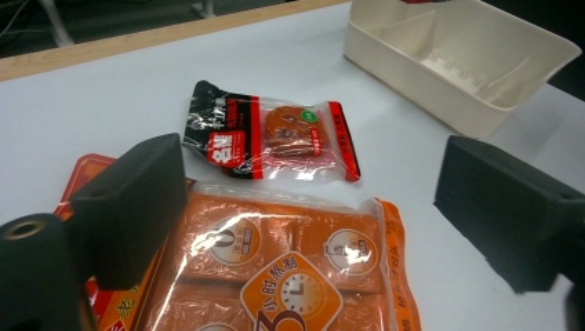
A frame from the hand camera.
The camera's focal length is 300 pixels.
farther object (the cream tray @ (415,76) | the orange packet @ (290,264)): the cream tray
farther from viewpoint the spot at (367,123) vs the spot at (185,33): the spot at (185,33)
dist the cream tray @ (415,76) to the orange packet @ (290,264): 263mm
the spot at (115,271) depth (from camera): 67mm
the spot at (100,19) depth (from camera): 1575mm
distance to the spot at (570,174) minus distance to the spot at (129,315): 164mm
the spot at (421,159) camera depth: 309mm
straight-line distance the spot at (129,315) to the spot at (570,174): 439mm
